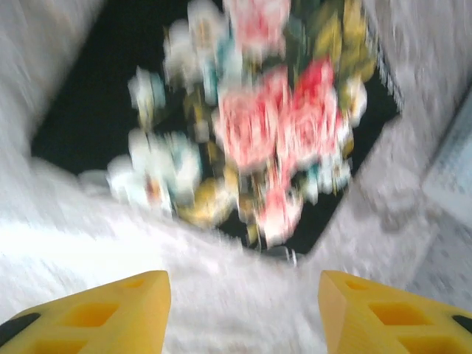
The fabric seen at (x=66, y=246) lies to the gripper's left.
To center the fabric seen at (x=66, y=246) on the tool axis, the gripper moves 120 millimeters left and 55 millimeters down.
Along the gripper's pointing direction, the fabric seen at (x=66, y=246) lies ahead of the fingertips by 86 millimeters.
